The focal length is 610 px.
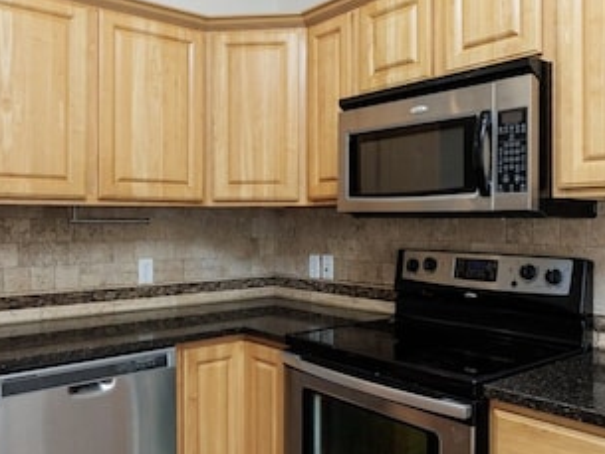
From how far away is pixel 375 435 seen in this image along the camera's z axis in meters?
1.85

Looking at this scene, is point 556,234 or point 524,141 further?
point 556,234

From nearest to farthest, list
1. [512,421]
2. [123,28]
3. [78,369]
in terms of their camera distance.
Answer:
[512,421], [78,369], [123,28]

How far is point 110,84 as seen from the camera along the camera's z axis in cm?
234

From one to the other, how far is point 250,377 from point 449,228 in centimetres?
97

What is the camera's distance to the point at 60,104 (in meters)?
2.21

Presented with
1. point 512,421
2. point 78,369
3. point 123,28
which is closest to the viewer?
point 512,421

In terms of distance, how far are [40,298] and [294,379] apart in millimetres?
1121

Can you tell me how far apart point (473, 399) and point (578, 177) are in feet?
2.21

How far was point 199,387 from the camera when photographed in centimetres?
228

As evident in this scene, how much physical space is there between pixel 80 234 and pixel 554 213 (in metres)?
1.85

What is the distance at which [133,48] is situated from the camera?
7.88ft

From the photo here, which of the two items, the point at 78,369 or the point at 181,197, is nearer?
the point at 78,369

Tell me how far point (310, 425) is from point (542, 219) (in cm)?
107

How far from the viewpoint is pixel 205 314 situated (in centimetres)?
268

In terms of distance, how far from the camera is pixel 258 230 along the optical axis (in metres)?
3.25

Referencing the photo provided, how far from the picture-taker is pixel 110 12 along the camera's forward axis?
7.66 feet

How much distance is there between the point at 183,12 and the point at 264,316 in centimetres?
132

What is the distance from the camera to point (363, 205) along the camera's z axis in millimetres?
2232

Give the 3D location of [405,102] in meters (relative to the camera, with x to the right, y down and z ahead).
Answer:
(0.34, -0.42, 2.06)

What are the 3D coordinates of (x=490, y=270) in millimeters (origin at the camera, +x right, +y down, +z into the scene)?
(668, 155, 2187)

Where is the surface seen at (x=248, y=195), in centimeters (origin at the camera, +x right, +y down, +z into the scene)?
(-23, -14, 263)

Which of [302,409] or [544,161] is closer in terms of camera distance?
[544,161]
